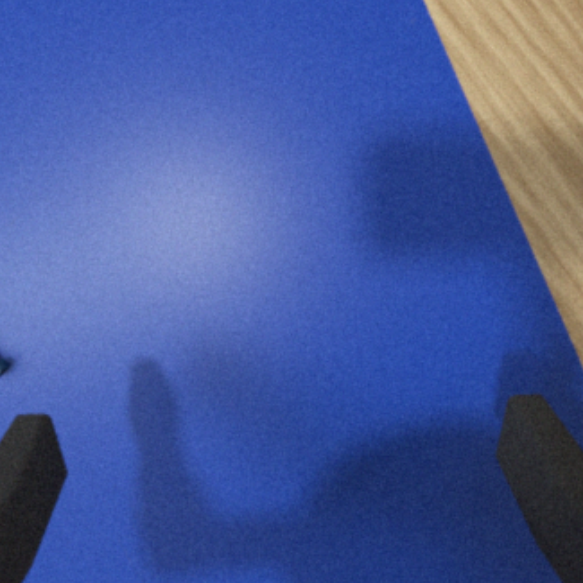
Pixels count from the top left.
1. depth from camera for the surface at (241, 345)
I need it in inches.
6.9 in
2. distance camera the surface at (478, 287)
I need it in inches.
6.6 in
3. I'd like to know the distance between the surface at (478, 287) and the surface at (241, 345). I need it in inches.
3.0 in
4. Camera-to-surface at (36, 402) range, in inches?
7.1 in
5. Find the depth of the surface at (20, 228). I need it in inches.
6.7 in
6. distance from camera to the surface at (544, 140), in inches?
6.3 in
